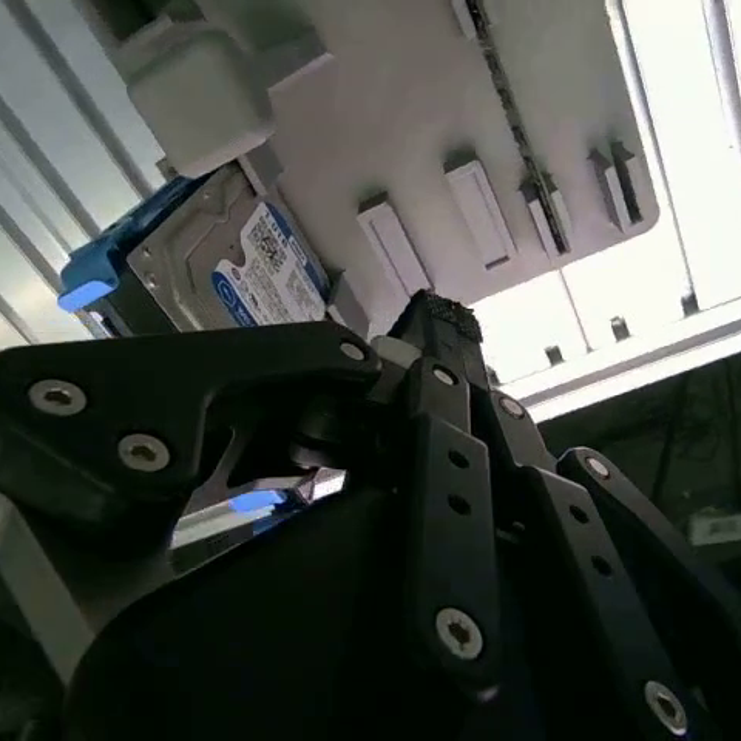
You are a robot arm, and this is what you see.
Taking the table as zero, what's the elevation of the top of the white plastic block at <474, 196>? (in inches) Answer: roughly 0.7 inches
